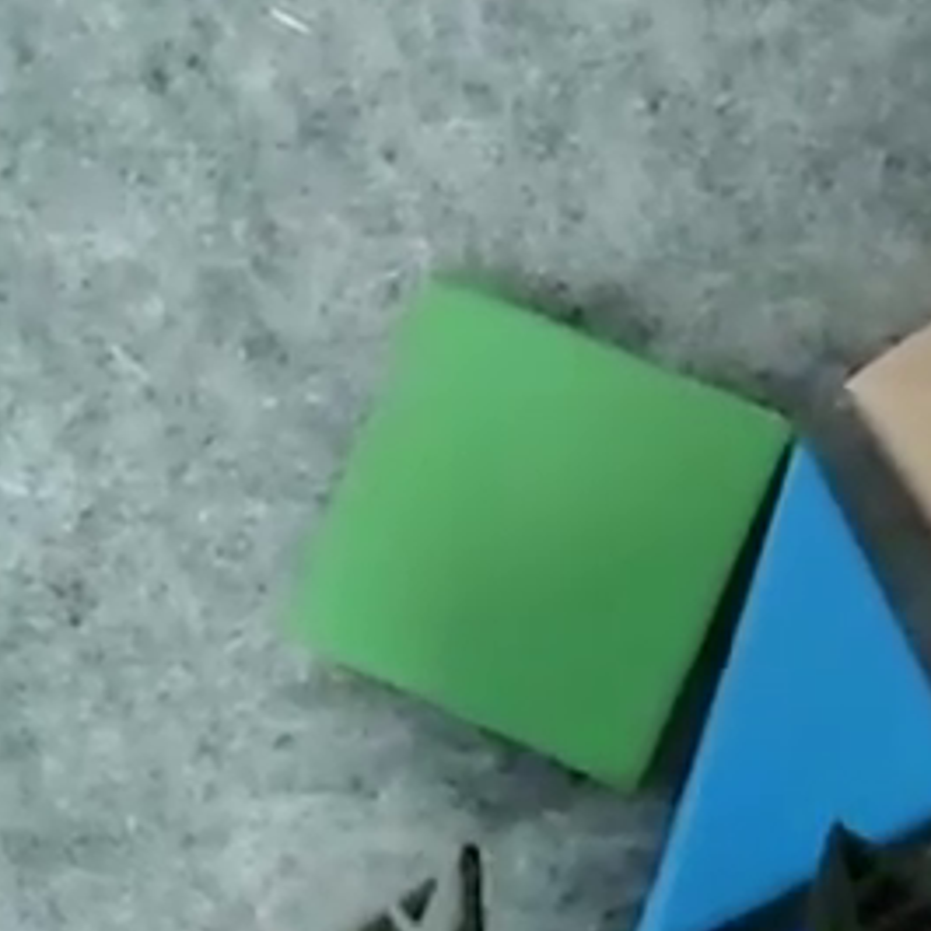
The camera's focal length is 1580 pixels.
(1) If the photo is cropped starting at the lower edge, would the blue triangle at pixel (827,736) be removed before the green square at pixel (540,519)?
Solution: yes
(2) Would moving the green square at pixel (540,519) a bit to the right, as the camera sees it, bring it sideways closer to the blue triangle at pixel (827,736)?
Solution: yes
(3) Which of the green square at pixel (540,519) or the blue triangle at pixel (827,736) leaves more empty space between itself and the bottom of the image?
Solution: the green square
